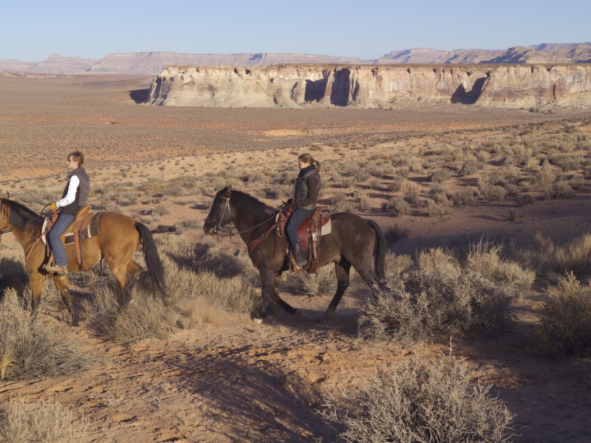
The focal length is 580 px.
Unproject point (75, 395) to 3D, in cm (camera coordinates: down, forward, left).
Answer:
(168, 557, 213)

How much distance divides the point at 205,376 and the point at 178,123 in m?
70.5

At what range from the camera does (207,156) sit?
4286 centimetres

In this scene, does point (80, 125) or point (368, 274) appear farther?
point (80, 125)

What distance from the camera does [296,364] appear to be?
6156 millimetres

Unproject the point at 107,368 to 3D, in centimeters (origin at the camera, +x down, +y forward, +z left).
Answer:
(161, 628, 205)

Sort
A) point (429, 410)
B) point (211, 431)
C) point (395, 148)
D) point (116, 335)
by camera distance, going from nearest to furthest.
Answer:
1. point (429, 410)
2. point (211, 431)
3. point (116, 335)
4. point (395, 148)

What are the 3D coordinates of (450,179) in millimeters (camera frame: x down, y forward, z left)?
(-1762, 23989, -6472)

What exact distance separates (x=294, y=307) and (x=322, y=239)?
136cm

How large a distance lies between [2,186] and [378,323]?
104 feet

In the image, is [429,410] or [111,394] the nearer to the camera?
[429,410]

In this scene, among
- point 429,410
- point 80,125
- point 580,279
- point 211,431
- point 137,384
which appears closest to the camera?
point 429,410

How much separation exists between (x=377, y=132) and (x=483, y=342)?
55.3 m

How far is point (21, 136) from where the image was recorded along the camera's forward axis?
57486 millimetres

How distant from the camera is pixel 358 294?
9764mm

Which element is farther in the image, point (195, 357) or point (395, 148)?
point (395, 148)

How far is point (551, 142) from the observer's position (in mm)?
31428

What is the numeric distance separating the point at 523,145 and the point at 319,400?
2949 cm

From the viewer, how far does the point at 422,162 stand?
29301 millimetres

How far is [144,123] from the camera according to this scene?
7441 centimetres

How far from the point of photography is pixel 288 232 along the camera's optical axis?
7.73 meters

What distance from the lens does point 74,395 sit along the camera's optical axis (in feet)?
18.2

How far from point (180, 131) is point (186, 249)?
53253mm
